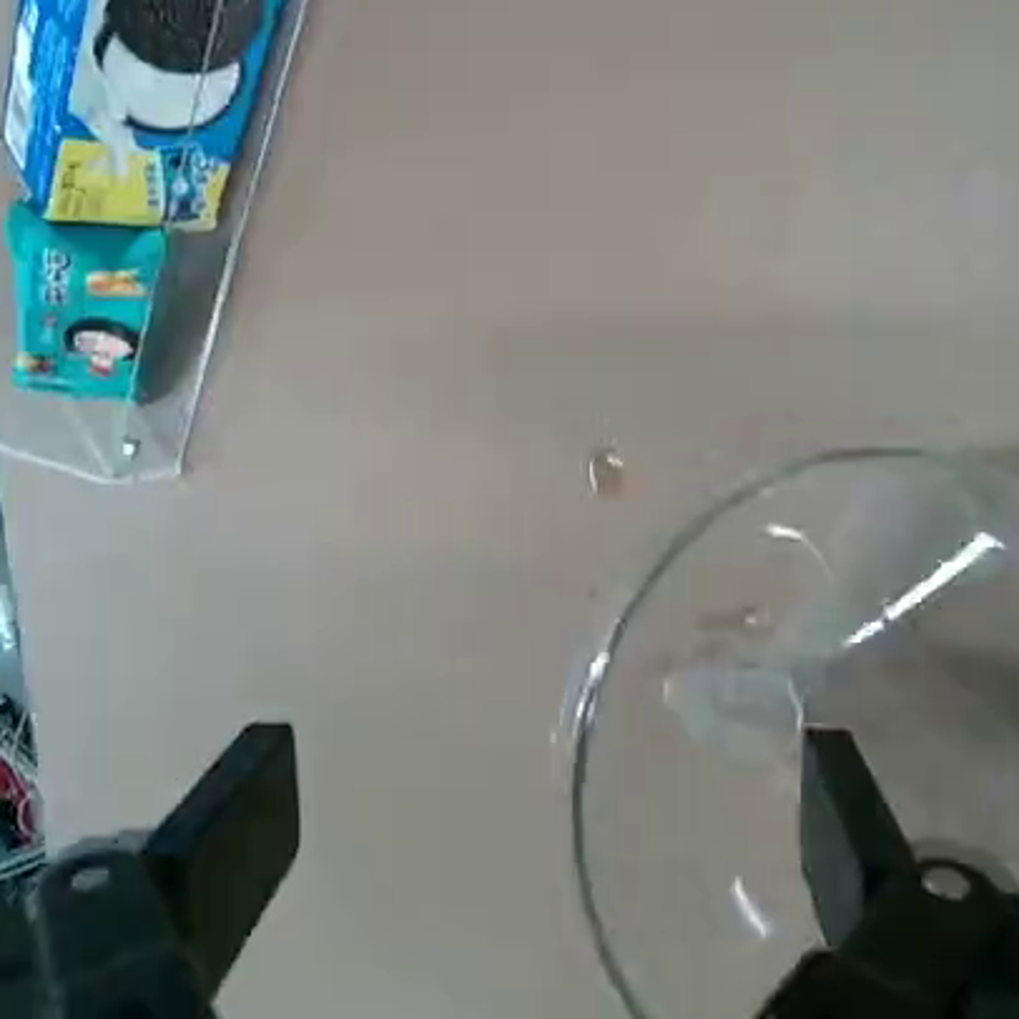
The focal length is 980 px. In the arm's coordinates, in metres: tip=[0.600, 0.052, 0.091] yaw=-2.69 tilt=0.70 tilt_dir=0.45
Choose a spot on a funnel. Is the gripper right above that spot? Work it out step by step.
Funnel: at (877, 721)
Spot straight below the gripper: (836, 613)
Gap right in the picture ≈ 0.011 m
Gap up in the picture ≈ -0.024 m
Picture right, in the arm's axes = (cos(yaw), sin(yaw)) = (cos(-2.69), sin(-2.69)) = (-0.900, -0.436)
Picture up, in the arm's axes = (-sin(yaw), cos(yaw)) = (0.436, -0.900)
Move = gap right * picture right + gap up * picture up = 0.011 * (-0.900, -0.436) + (-0.024) * (0.436, -0.900) = (-0.020, 0.017) m
Goal = tip + move = (0.600, 0.052) + (-0.020, 0.017) = (0.580, 0.069) m
Distance to move = sqrt((-0.020)^2 + 0.017^2) = 0.026 m
Lined up (within 0.02 m)? 0.026 >= 0.02, so no
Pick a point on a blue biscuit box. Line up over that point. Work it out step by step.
Blue biscuit box: at (174, 21)
Spot straight below the gripper: (836, 613)
Gap right in the picture ≈ -0.223 m
Gap up in the picture ≈ 0.166 m
Picture right, in the arm's axes = (cos(yaw), sin(yaw)) = (cos(-2.69), sin(-2.69)) = (-0.900, -0.436)
Picture up, in the arm's axes = (-sin(yaw), cos(yaw)) = (0.436, -0.900)
Move = gap right * picture right + gap up * picture up = -0.223 * (-0.900, -0.436) + 0.166 * (0.436, -0.900) = (0.273, -0.052) m
Goal = tip + move = (0.600, 0.052) + (0.273, -0.052) = (0.873, 0.000) m
Distance to move = sqrt(0.273^2 + (-0.052)^2) = 0.278 m
Lined up to begin with (within 0.02 m)? 0.278 >= 0.02, so no
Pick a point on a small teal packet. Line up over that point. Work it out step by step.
Small teal packet: at (89, 304)
Spot straight below the gripper: (836, 613)
Gap right in the picture ≈ -0.296 m
Gap up in the picture ≈ 0.073 m
Picture right, in the arm's axes = (cos(yaw), sin(yaw)) = (cos(-2.69), sin(-2.69)) = (-0.900, -0.436)
Picture up, in the arm's axes = (-sin(yaw), cos(yaw)) = (0.436, -0.900)
Move = gap right * picture right + gap up * picture up = -0.296 * (-0.900, -0.436) + 0.073 * (0.436, -0.900) = (0.298, 0.063) m
Goal = tip + move = (0.600, 0.052) + (0.298, 0.063) = (0.898, 0.115) m
Distance to move = sqrt(0.298^2 + 0.063^2) = 0.305 m
Lined up to begin with (within 0.02 m)? 0.305 >= 0.02, so no
